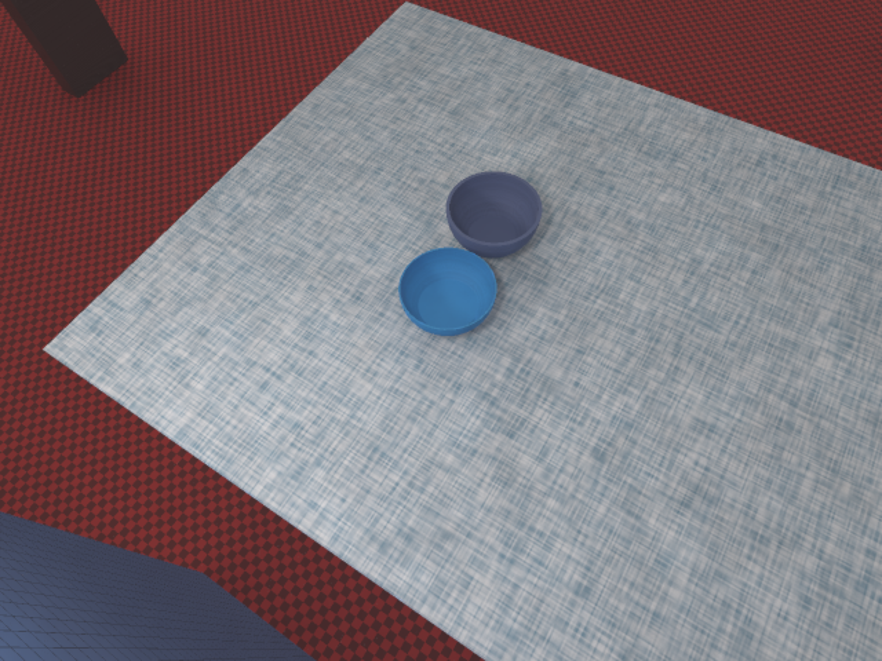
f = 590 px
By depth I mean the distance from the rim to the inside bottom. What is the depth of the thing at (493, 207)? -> About 5.7 cm
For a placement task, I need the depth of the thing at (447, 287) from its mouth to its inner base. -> About 4.1 cm
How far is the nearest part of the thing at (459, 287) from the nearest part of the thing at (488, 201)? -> About 0.6 cm
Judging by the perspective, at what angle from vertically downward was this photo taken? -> About 29 degrees
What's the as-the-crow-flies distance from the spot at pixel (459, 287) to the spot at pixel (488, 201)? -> About 13.4 cm
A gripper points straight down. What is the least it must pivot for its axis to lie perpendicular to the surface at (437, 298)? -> About 0 degrees
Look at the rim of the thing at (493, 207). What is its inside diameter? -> About 11.2 cm
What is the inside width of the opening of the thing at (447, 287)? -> About 11.3 cm
